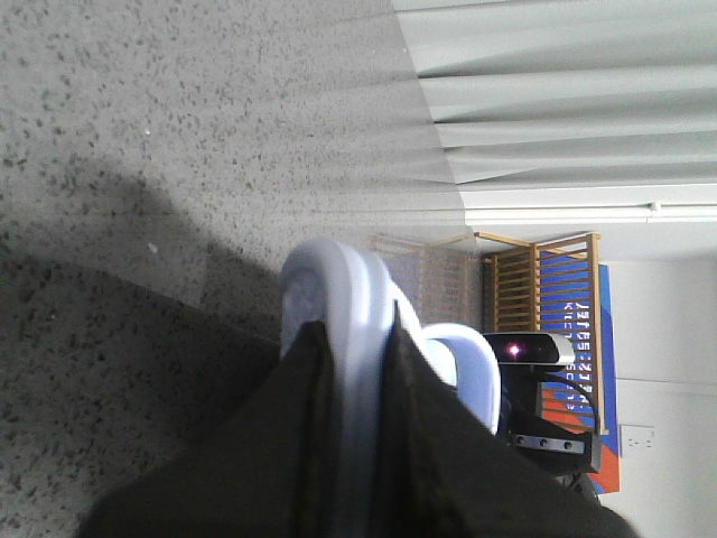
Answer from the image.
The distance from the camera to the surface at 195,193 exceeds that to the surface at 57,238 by 5.8cm.
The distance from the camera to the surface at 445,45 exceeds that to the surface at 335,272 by 44.0cm.
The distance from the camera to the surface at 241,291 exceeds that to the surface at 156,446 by 5.4cm.
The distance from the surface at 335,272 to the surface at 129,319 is 7.5cm.
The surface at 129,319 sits 16.3cm from the camera.
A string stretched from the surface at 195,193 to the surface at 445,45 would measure 43.7cm.
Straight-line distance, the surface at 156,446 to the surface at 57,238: 7.6cm.
